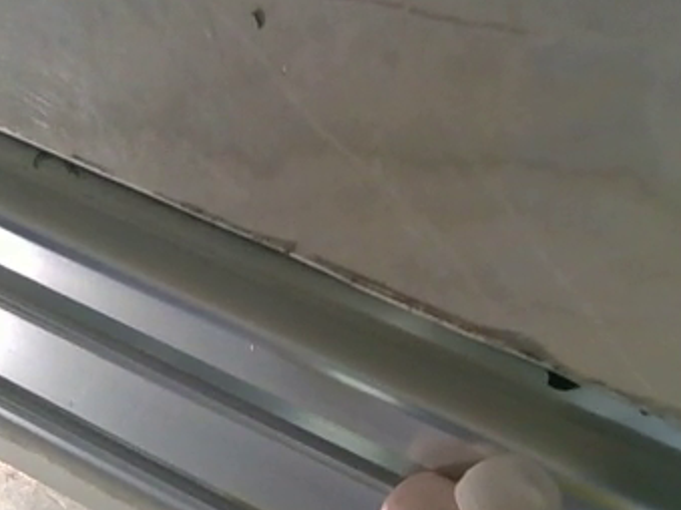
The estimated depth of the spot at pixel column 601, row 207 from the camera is 7.6 cm.
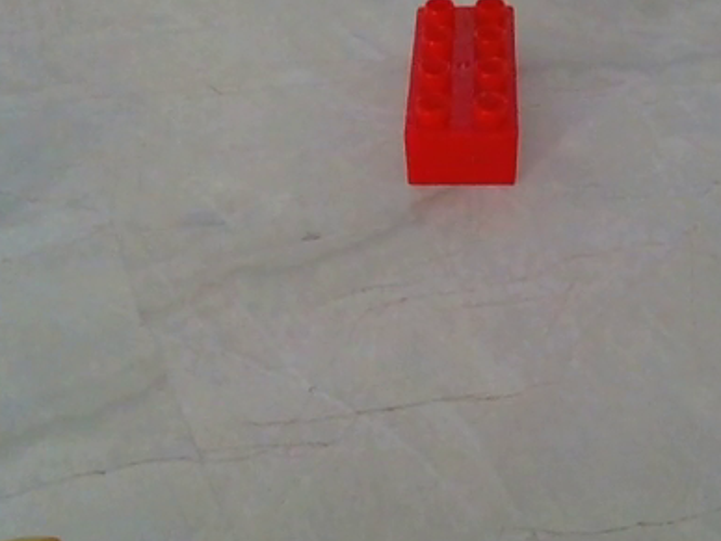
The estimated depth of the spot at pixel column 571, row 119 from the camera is 22.9 cm.
